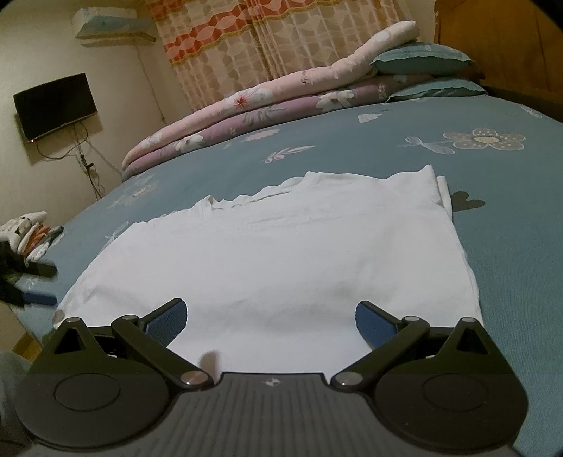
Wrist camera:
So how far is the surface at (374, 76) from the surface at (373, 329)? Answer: ~1108mm
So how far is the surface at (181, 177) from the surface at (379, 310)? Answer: ~735mm
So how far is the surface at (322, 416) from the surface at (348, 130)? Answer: ~604mm
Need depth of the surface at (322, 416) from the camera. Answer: ~45mm
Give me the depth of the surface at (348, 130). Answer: ~549mm
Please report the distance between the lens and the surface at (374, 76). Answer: ~865mm
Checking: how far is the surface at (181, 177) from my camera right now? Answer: ~734mm
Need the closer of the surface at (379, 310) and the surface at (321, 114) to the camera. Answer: The surface at (379, 310)
